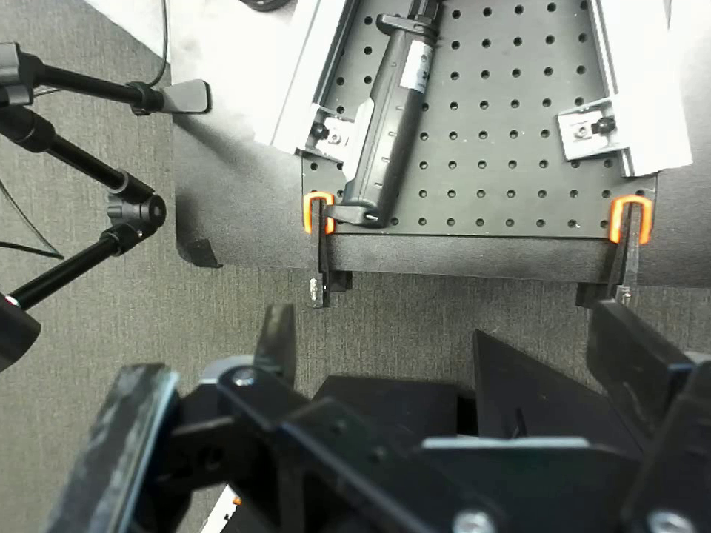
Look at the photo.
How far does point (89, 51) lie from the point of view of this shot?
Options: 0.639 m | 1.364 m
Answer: 1.364 m
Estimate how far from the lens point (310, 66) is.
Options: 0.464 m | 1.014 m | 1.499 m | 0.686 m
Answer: 0.464 m
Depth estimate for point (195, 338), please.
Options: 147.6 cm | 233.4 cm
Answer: 147.6 cm
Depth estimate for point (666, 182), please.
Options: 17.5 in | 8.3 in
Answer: 17.5 in
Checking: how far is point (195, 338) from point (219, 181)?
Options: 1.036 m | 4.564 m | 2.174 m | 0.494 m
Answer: 1.036 m
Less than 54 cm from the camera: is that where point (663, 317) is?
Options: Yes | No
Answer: No
